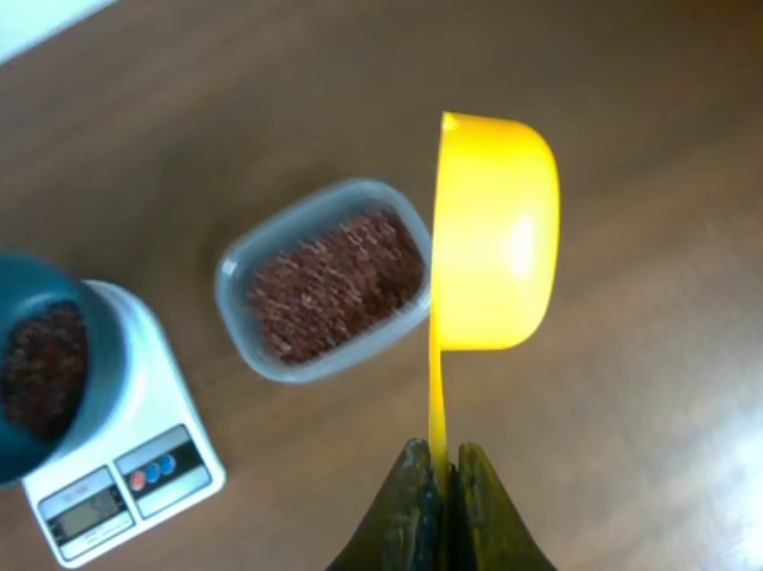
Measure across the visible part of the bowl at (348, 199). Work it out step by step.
Real size ≈ 12.6 cm
Opposite edges: (290, 207), (366, 358)
Size in pixels = √((366 − 290)² + (358 − 207)²) = 169 px
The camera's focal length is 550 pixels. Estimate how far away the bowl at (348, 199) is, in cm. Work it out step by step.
Depth = focal length × real size ÷ size in pixels = 550 × 12.6 ÷ 169 = 41.0 cm
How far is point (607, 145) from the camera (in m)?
0.469
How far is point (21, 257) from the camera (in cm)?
39.8
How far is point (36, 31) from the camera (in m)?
0.538
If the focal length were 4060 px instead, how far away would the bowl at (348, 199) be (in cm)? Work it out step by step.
Depth = focal length × real size ÷ size in pixels = 4060 × 12.6 ÷ 169 = 302.7 cm
